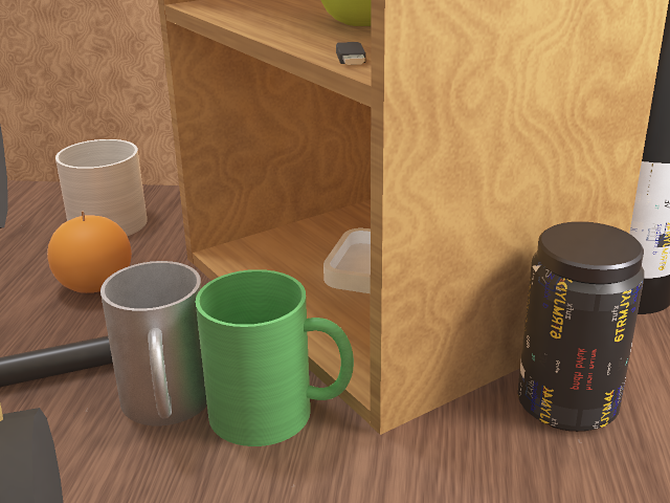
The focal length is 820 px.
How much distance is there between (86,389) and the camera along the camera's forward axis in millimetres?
698

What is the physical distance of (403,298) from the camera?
59.5 cm

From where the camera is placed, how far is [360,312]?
77.2 centimetres

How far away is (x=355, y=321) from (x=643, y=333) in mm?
266

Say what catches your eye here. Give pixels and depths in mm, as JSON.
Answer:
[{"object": "mug", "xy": [261, 356], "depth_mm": 593}, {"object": "jar", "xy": [580, 324], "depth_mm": 589}, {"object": "plug", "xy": [351, 52], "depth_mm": 568}]

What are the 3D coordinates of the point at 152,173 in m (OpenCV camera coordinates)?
(-0.319, -0.136, 1.435)

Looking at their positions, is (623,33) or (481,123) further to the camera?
(623,33)

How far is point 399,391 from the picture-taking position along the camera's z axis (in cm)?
63.3

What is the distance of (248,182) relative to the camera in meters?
0.891

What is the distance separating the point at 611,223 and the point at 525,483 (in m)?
0.246

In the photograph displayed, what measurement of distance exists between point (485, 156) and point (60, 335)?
0.435 metres

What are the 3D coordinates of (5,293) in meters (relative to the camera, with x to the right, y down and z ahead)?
(-0.337, 0.043, 0.842)

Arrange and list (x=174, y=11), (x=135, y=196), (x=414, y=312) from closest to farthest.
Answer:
(x=414, y=312) < (x=174, y=11) < (x=135, y=196)

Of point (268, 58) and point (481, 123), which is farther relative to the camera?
point (268, 58)

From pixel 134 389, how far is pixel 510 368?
0.314m

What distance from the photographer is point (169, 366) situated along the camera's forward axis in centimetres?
63.1

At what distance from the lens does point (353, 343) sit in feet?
2.389

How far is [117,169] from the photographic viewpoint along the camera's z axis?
0.915 metres
